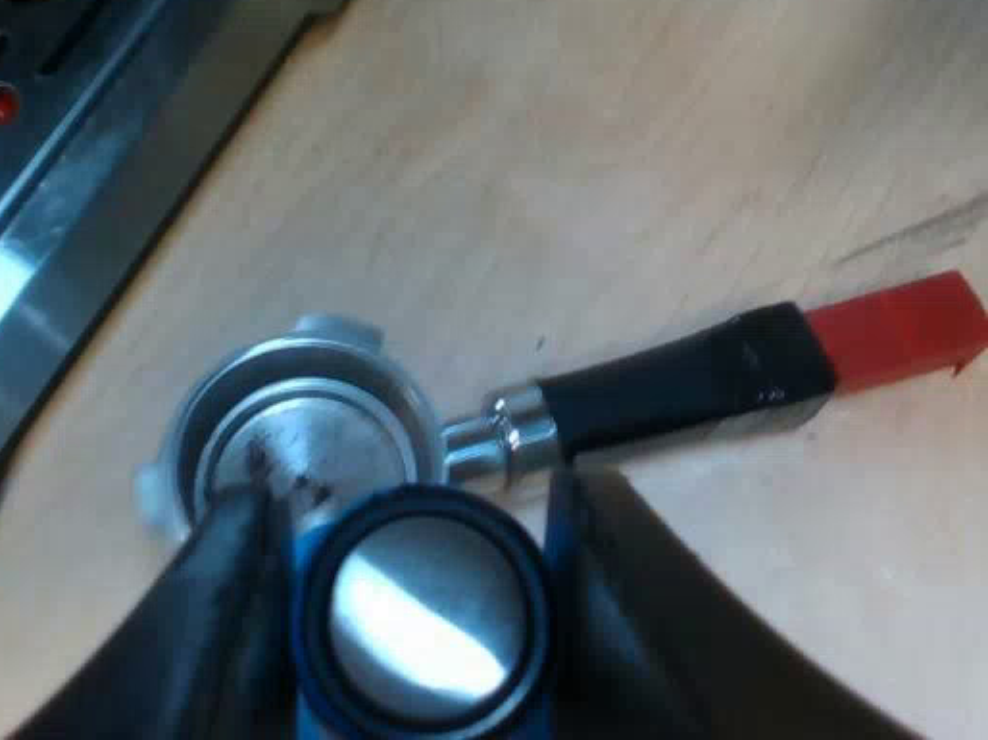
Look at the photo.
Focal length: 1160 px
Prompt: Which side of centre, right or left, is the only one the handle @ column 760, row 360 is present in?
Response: Right.

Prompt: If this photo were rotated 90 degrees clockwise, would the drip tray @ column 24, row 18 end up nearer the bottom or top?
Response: Top.

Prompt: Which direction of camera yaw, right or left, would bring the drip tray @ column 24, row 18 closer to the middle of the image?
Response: Left.

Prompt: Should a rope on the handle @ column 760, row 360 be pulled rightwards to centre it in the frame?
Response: No.

